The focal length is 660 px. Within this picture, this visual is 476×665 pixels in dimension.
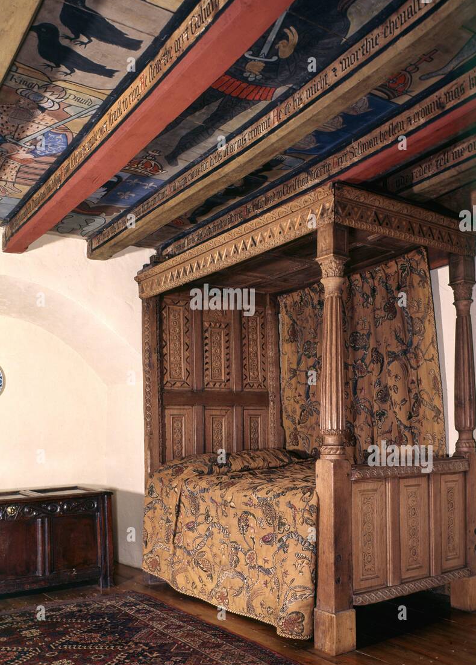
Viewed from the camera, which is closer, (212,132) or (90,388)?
(212,132)

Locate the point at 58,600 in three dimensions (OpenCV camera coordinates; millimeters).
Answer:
(-1424, 2119, 5208)

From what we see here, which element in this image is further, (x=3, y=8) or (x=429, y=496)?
(x=429, y=496)

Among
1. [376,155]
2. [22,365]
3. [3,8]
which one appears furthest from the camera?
[22,365]

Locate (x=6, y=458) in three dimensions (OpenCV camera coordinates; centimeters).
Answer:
(-226, 123, 641)

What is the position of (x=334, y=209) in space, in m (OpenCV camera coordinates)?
(0.59, -0.75, 4.02)

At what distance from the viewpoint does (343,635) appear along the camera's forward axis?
3.83m

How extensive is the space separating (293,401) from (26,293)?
2733mm

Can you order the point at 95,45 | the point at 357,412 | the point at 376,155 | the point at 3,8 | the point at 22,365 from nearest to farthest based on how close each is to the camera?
1. the point at 3,8
2. the point at 95,45
3. the point at 376,155
4. the point at 357,412
5. the point at 22,365

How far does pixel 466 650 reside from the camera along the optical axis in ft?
12.5

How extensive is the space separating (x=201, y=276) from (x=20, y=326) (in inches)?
89.4

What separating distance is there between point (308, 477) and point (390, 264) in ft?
5.86

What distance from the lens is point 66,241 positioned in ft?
20.2

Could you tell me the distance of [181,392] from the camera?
636cm

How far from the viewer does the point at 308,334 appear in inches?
248

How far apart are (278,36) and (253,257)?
216 centimetres

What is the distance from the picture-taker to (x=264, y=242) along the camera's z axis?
4.64m

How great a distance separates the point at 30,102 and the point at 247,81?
1238 millimetres

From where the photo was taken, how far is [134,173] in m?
4.64

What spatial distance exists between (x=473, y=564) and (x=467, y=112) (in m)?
3.03

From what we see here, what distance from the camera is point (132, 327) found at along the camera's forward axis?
632cm

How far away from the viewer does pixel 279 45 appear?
3.05m

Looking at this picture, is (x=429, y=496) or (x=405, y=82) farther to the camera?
(x=429, y=496)
